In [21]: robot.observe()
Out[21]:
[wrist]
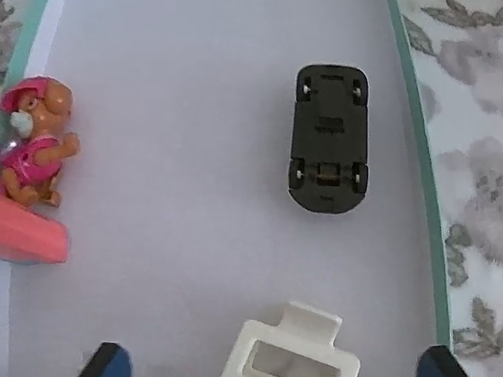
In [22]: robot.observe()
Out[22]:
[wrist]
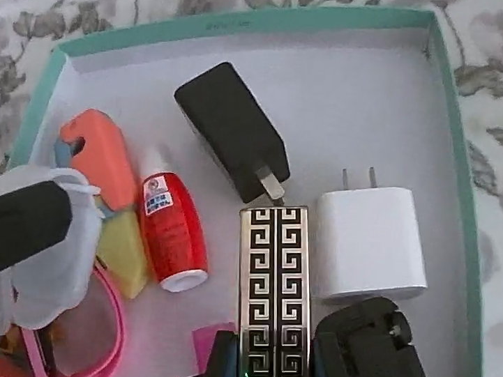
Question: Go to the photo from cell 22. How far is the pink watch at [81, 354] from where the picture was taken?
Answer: About 0.191 meters.

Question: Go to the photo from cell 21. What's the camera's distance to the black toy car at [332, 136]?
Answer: 0.188 meters from the camera.

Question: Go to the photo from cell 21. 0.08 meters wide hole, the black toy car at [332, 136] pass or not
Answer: yep

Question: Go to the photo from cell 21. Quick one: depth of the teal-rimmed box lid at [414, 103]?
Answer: Depth: 0.189 meters.

